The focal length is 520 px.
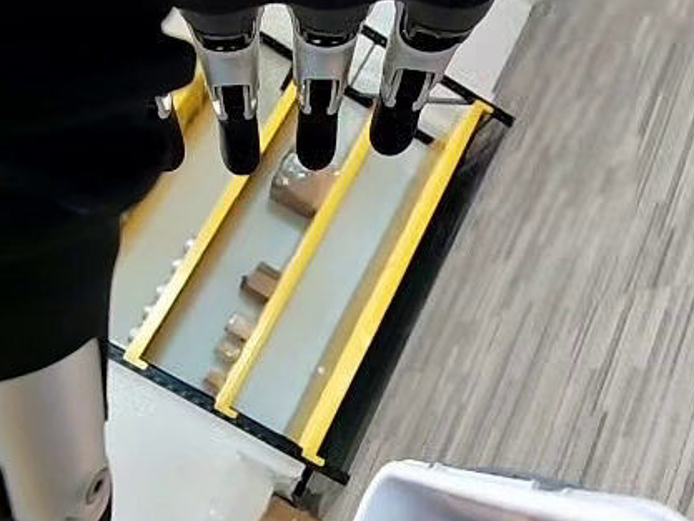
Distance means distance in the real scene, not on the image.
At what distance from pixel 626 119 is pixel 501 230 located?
1.414 ft

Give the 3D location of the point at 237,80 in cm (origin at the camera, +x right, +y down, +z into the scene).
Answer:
(-3.2, -5.2, 14.8)

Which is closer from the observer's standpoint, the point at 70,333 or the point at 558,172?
the point at 70,333

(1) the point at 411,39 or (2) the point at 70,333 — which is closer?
(2) the point at 70,333

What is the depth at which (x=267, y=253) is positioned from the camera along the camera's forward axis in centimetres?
190.1

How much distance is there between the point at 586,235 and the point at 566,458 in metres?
0.514

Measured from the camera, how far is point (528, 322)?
4.151 ft

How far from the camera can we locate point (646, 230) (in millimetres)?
1081

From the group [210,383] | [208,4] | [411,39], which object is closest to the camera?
[208,4]

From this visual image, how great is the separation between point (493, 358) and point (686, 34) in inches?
34.57

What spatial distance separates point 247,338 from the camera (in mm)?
1783

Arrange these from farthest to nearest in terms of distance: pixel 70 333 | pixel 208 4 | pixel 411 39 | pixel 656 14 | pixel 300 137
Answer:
pixel 656 14 > pixel 300 137 > pixel 411 39 > pixel 208 4 > pixel 70 333

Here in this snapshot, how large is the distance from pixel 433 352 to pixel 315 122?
4.869 feet

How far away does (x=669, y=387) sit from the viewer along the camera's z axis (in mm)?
859

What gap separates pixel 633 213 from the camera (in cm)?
113.6

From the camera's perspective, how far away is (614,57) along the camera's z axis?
1.555 meters

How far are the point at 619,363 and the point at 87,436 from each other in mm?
1037

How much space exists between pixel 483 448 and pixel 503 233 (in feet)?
2.205

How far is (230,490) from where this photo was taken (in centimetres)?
169.8

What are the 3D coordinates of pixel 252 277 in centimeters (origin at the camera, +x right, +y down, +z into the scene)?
(-34.0, 6.1, 184.7)

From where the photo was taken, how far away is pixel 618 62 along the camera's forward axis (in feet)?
5.030

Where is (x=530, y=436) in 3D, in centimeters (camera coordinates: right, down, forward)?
(35.0, 34.1, 106.1)

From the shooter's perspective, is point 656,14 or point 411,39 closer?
point 411,39
